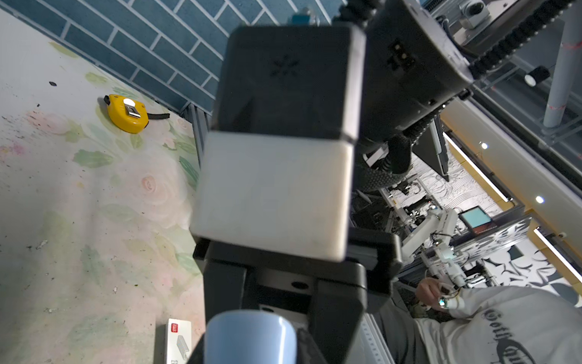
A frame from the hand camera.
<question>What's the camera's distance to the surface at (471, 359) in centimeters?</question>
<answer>about 95.2 centimeters</answer>
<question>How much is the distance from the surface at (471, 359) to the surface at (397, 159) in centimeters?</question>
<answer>about 113.4 centimeters</answer>
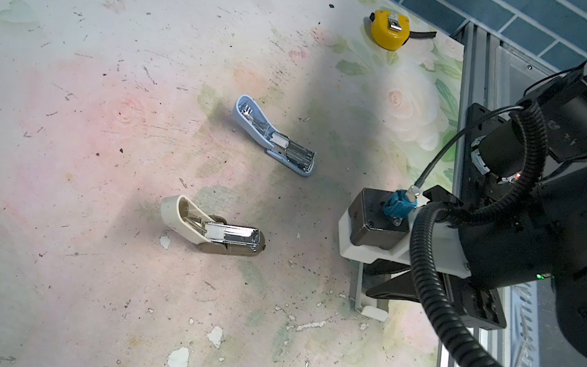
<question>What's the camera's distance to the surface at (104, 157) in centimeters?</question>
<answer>about 29.1 centimeters</answer>
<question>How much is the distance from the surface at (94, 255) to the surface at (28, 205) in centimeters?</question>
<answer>about 7.2 centimeters</answer>
